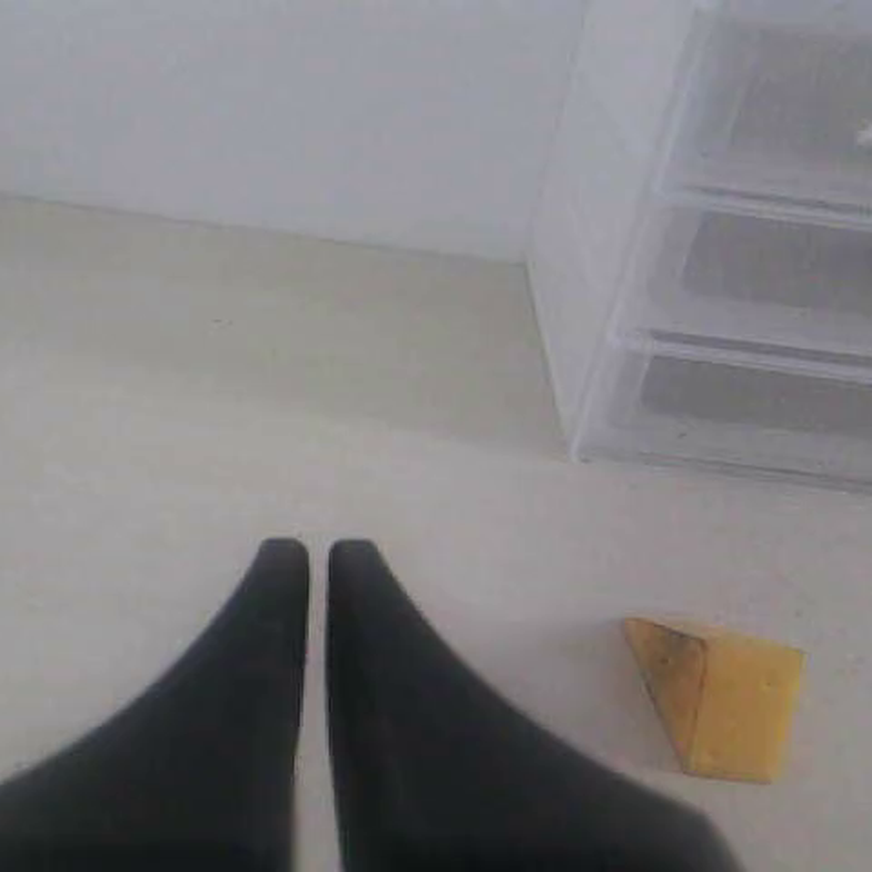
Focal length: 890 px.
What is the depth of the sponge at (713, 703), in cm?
31.1
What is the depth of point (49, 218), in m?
0.676
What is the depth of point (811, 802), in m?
0.316
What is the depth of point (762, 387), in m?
0.452
